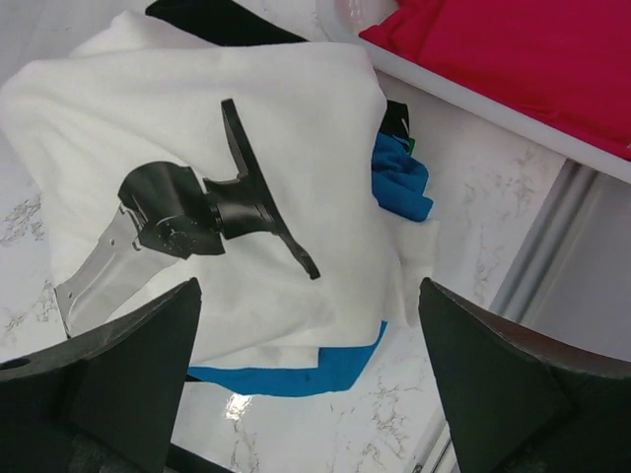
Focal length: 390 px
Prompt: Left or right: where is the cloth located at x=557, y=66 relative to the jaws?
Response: I'm going with right.

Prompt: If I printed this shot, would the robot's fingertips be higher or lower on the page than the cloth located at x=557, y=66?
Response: The robot's fingertips are lower in the shot.

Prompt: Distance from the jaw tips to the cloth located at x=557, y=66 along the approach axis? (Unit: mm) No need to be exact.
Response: Close to 251 millimetres.

